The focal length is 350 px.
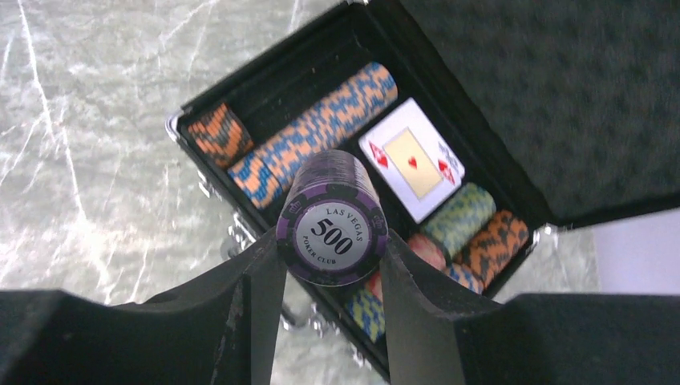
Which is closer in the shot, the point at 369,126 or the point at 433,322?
the point at 433,322

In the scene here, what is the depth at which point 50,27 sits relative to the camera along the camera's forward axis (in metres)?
0.270

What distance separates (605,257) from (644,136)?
21.8cm

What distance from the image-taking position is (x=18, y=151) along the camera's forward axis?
0.846ft

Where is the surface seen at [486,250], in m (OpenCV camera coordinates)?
(0.129, 0.055, 0.319)

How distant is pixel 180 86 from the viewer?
0.295 meters

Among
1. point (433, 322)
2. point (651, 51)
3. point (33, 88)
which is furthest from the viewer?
point (33, 88)

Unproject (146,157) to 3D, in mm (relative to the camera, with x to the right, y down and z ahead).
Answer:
(-164, -27, 283)

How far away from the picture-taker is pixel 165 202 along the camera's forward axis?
0.284 metres

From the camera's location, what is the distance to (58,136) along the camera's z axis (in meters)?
0.266

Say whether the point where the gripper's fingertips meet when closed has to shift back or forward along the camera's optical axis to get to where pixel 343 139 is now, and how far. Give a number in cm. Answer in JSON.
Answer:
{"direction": "forward", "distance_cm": 14.6}

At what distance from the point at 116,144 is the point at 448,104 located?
0.287 meters

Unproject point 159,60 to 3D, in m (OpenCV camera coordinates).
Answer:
(-0.158, -0.110, 0.292)

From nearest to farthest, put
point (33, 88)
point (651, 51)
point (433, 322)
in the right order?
1. point (433, 322)
2. point (651, 51)
3. point (33, 88)

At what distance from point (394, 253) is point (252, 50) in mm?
272

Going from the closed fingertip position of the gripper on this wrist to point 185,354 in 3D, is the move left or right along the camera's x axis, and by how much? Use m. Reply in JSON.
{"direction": "left", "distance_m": 0.021}

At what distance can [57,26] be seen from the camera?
0.272 meters

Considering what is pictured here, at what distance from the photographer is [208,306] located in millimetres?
66

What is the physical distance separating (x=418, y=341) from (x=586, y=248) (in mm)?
441

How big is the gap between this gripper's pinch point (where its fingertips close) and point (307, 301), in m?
0.181

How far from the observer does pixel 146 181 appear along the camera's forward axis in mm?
281

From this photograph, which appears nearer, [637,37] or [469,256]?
[637,37]

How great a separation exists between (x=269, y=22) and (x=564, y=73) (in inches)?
10.13

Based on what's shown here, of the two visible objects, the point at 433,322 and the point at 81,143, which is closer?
the point at 433,322

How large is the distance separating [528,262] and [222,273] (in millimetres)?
380

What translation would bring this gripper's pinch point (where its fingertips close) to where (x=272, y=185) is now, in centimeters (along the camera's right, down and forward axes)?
(-5.1, -2.3, 11.8)

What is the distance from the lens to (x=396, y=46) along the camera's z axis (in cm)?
30.9
